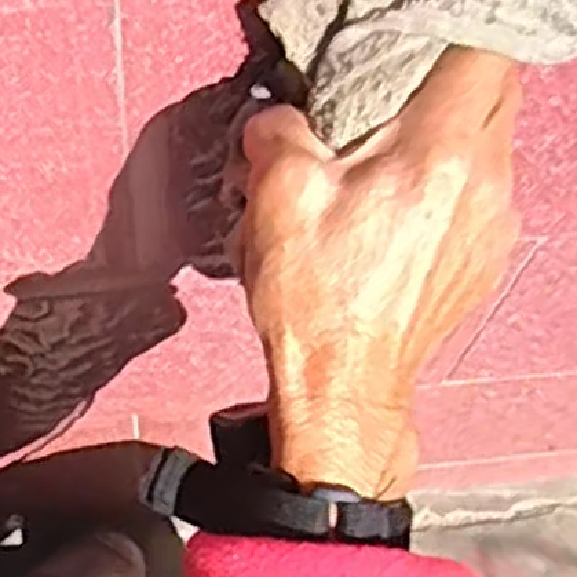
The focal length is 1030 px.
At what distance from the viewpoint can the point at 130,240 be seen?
1.549ft

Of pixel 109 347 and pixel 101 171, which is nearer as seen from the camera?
pixel 101 171

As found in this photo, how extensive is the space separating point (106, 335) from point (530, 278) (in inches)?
8.93

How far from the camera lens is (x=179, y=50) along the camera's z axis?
1.137 feet

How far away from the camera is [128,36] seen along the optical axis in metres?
0.337

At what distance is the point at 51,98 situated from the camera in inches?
14.05

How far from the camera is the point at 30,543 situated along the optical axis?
894 millimetres

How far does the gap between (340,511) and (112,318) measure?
0.878 feet

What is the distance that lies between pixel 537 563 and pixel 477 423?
21.4 cm

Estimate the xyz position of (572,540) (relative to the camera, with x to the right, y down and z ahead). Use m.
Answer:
(0.247, 0.222, 0.928)

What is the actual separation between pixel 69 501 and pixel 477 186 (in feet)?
2.212

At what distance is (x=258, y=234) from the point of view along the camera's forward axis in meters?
0.302

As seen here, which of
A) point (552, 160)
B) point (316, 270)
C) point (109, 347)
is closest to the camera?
point (316, 270)

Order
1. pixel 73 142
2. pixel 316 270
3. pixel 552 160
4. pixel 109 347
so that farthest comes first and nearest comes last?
pixel 109 347, pixel 552 160, pixel 73 142, pixel 316 270

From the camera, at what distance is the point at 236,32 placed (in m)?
0.343

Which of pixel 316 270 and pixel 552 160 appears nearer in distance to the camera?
pixel 316 270

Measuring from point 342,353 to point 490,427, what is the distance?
528mm

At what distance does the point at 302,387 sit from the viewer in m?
0.300

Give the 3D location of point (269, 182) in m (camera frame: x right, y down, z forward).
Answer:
(-0.006, -0.030, 0.300)

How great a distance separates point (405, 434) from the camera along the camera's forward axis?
0.315 meters

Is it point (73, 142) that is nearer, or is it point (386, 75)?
point (386, 75)

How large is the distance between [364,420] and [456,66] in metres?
0.106

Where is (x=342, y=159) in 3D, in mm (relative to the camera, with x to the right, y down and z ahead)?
(15, -38, 308)
